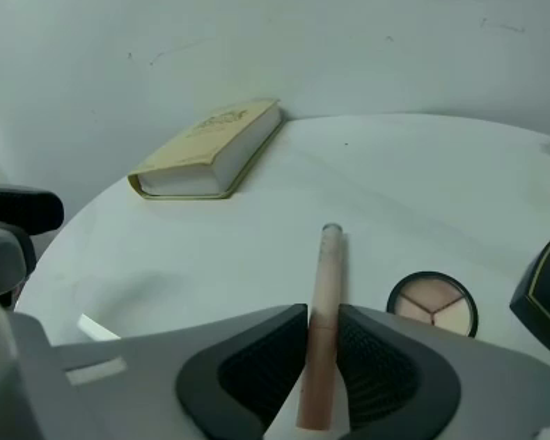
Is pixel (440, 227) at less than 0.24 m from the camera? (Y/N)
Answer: Y.
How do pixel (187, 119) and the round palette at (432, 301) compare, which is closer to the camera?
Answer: The round palette at (432, 301).
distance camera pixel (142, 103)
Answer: 0.441 m.
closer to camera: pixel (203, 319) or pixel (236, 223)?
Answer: Pixel (203, 319).
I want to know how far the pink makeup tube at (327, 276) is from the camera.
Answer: 0.128 m.
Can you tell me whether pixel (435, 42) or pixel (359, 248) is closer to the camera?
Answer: Pixel (359, 248).
